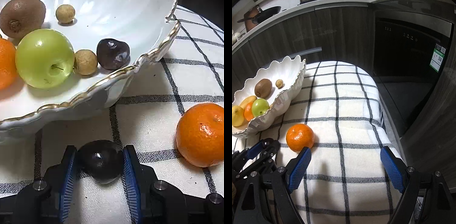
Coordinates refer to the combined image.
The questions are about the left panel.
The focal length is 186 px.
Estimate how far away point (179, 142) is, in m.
0.115
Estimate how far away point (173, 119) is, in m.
0.146
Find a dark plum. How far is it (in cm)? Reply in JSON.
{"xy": [101, 164], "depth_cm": 10.7}
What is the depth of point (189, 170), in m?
0.118
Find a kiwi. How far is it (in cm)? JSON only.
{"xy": [22, 16], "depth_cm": 17.2}
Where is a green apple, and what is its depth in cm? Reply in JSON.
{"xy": [45, 58], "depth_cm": 12.8}
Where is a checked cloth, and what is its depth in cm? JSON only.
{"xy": [192, 80], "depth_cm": 17.4}
